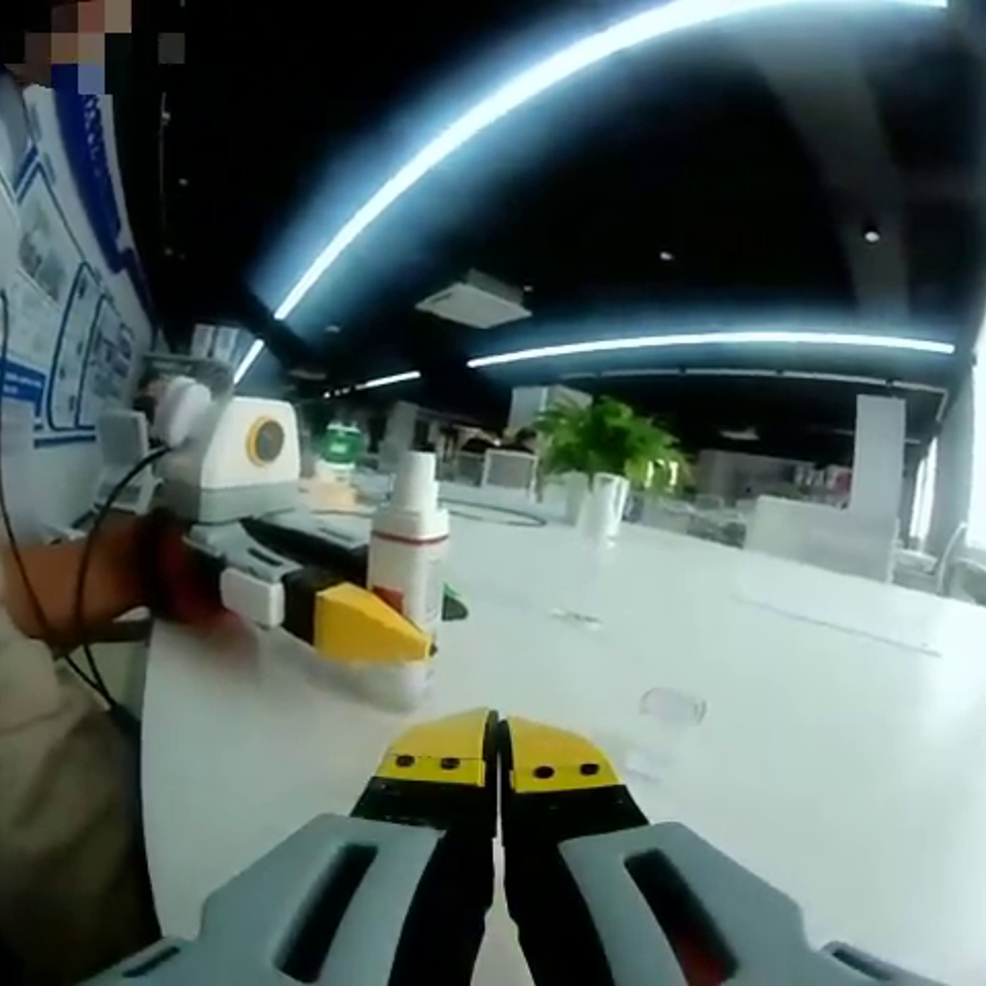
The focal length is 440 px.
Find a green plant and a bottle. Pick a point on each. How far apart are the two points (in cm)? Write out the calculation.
Green plant: at (602, 436), depth ≈ 92.2 cm
Bottle: at (411, 528), depth ≈ 17.0 cm
Offset in the image plane ≈ 29.1 cm
Depth offset = 92.2 - 17.0 = 75.2 cm
Distance = sqrt(offset in the image plane^2 + depth offset^2) = sqrt(29.1^2 + 75.2^2) = 80.6 cm
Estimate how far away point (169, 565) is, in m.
0.184
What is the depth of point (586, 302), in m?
3.655
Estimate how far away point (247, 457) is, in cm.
19.7
